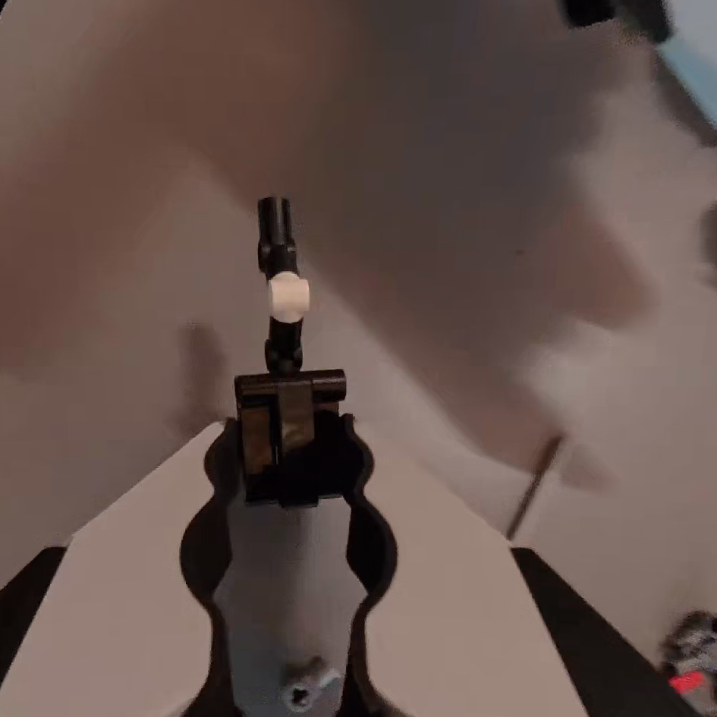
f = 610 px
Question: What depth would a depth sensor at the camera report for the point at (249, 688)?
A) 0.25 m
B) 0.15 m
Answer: B

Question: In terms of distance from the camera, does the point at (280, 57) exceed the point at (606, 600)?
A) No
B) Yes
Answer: B

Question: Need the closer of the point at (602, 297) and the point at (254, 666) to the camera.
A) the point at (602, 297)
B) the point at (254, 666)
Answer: B

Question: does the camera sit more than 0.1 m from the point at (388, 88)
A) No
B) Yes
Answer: B

